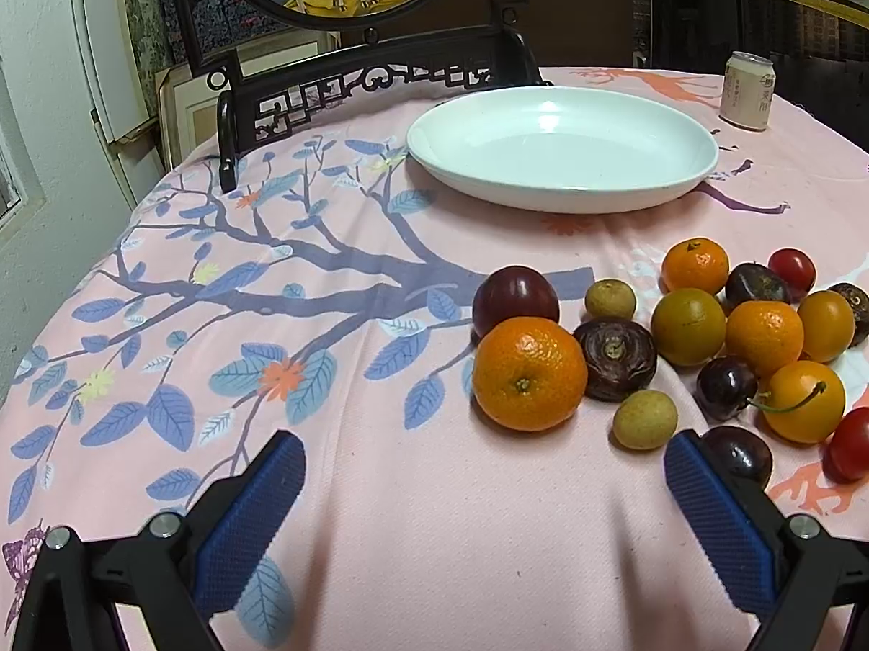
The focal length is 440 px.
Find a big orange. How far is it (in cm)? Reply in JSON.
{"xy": [528, 381], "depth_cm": 16.2}
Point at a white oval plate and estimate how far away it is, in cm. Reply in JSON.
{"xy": [556, 150], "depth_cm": 36.9}
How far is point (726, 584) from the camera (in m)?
0.068
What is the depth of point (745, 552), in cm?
6.4
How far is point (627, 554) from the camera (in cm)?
13.5
